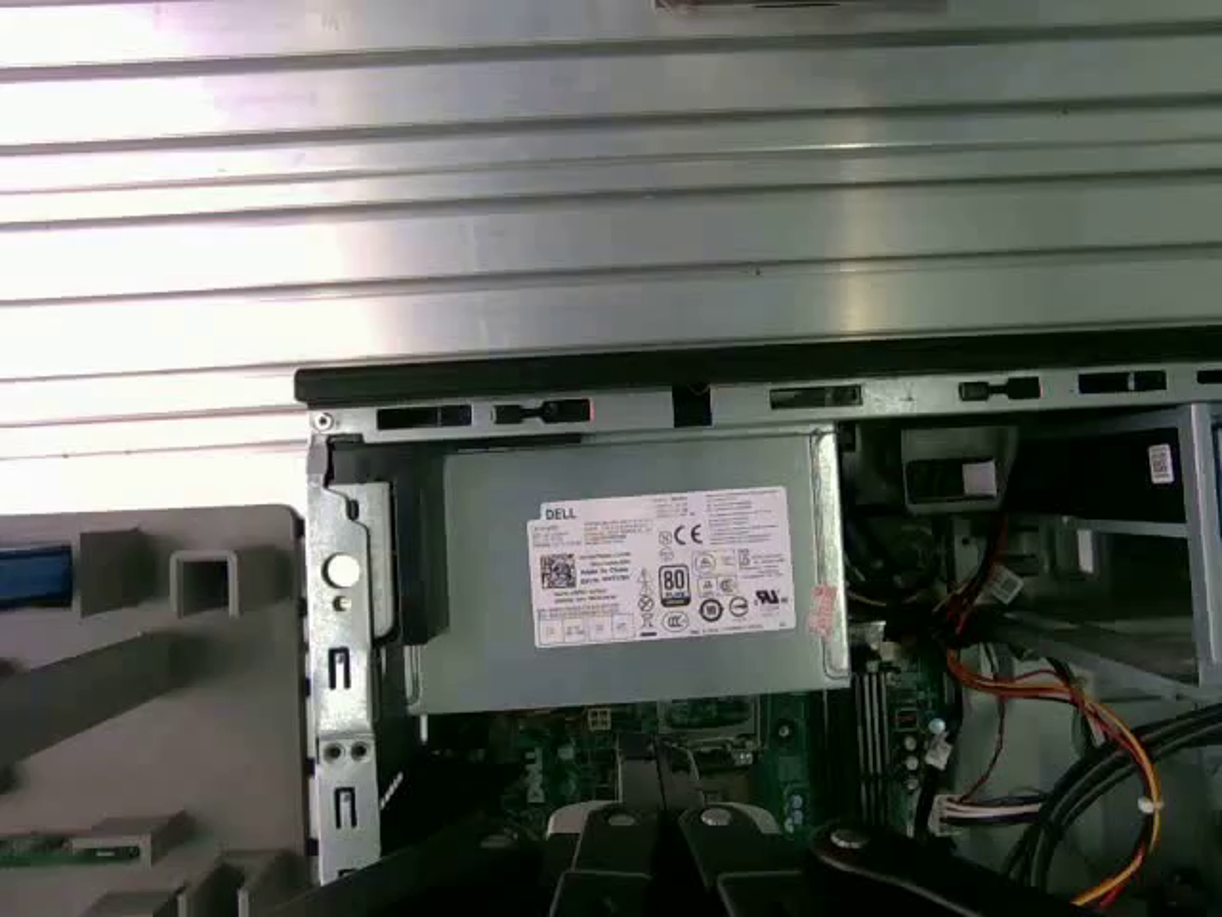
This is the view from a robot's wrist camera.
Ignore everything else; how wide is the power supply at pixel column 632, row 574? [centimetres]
~7.6 centimetres
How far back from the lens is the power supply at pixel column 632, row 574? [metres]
~0.222 metres
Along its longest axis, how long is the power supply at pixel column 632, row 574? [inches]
~4.5 inches
